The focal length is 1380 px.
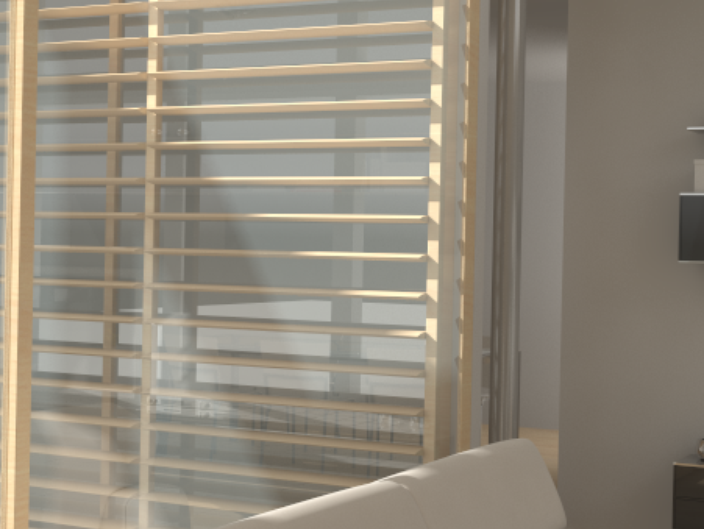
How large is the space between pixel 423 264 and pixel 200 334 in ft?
4.82

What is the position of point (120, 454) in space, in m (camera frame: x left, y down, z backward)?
(0.60, 0.49, -3.60)

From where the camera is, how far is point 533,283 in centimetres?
1078

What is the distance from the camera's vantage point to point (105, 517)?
3.55m

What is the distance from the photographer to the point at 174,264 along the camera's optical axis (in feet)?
12.4

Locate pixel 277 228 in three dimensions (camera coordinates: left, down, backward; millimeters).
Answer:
(229, -110, -4250)

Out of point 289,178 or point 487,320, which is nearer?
point 289,178

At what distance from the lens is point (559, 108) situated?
10671 millimetres

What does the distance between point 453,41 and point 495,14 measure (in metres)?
2.41

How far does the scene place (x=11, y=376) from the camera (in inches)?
128

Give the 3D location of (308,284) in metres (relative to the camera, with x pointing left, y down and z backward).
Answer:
(0.14, 0.06, -4.43)

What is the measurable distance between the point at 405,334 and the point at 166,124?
5.32 ft

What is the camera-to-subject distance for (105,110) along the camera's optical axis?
3506 mm

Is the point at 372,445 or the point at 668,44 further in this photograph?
the point at 668,44

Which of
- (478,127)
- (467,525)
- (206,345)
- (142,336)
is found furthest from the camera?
(478,127)

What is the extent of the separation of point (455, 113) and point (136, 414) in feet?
7.30

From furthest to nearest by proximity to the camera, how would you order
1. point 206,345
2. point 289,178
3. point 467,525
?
1. point 289,178
2. point 206,345
3. point 467,525

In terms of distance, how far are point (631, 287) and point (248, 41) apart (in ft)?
9.92

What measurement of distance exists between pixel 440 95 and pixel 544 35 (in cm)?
328

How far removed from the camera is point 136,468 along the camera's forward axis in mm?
3658

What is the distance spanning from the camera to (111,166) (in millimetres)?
3535

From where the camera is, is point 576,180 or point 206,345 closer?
point 206,345

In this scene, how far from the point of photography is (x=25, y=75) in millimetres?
3243
